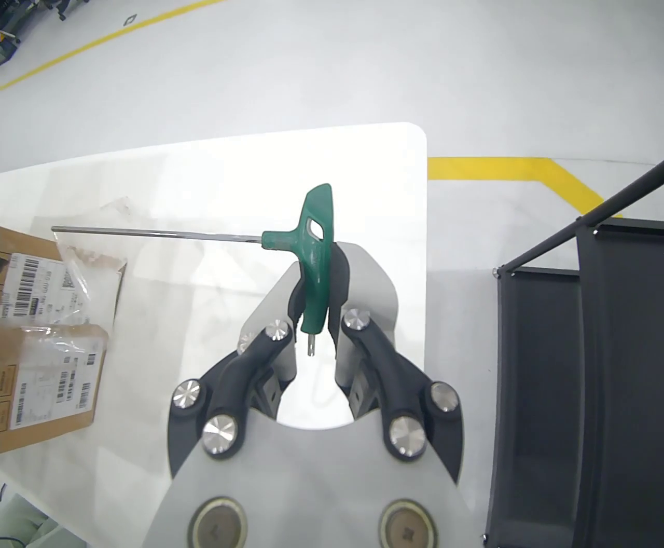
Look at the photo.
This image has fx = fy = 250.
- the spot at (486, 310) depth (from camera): 776 millimeters.
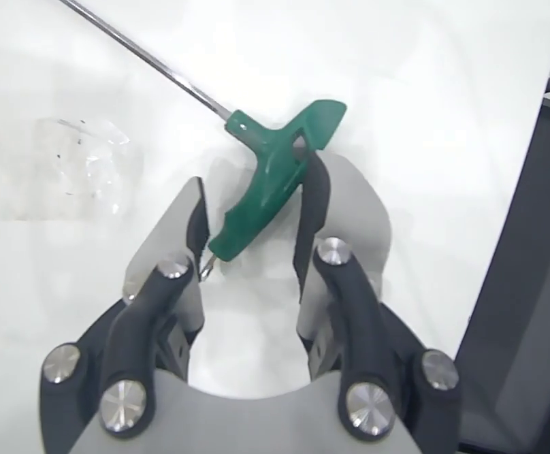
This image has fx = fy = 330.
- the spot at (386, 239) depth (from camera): 97 millimeters.
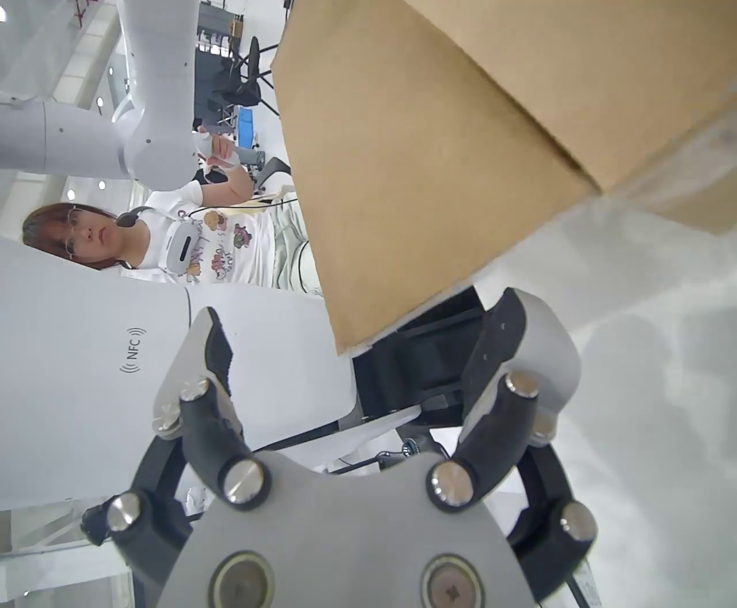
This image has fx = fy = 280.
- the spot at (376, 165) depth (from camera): 128 millimeters.
